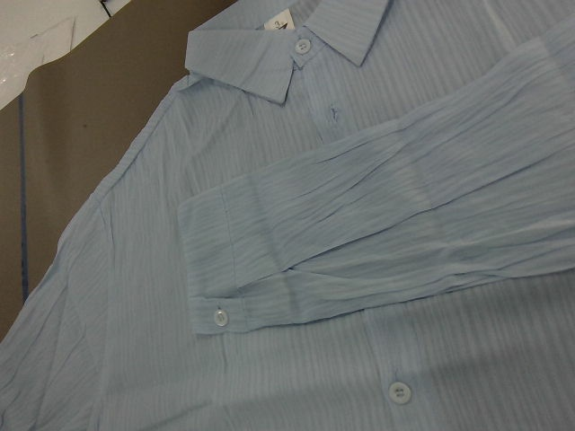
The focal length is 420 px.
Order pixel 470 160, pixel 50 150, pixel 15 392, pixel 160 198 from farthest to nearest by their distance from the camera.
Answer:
pixel 50 150
pixel 15 392
pixel 160 198
pixel 470 160

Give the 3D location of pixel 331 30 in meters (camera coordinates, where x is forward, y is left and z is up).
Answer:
(0.318, -0.032, 0.140)

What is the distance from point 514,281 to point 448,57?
5.81 inches

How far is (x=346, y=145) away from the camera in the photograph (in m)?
0.293

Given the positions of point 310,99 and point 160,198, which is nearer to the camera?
point 310,99

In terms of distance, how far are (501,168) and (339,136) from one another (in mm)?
108

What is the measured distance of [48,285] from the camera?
433 mm

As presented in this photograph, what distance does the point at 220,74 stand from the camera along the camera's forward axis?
1.192 feet

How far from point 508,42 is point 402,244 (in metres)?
0.139

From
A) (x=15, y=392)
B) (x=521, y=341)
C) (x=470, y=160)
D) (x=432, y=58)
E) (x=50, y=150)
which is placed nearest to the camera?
(x=521, y=341)

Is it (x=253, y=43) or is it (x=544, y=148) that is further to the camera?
(x=253, y=43)

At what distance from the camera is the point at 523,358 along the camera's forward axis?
217 millimetres

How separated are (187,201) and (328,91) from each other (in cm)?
15.1

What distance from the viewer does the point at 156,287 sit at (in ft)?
1.178

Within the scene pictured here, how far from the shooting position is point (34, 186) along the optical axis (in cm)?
48.9

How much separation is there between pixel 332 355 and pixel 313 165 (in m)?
0.133

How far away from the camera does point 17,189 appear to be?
1.665ft

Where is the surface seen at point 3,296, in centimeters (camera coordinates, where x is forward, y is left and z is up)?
(47.8, 33.0, -9.5)

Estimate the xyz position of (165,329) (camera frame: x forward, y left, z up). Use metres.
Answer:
(0.344, 0.102, -0.096)

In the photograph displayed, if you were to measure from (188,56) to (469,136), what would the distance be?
0.869 feet

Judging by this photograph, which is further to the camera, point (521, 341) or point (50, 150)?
point (50, 150)

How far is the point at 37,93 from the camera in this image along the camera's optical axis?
1.714ft

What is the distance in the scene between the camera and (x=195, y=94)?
1.253ft
